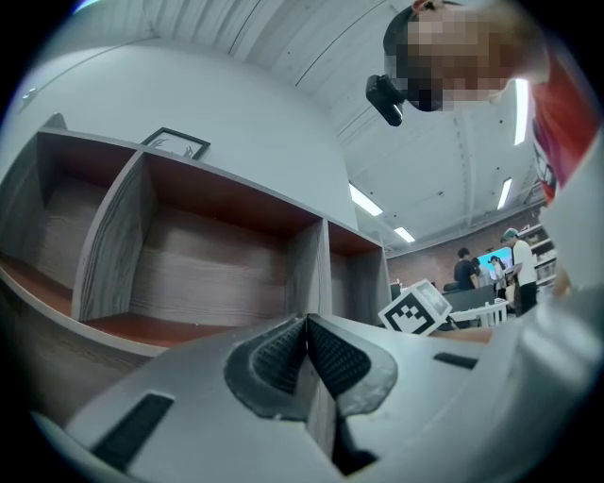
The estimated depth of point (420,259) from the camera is 177.5 in.
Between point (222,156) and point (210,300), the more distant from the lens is point (222,156).
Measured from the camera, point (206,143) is 13.1 in away.
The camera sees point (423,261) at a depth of 173.4 in.
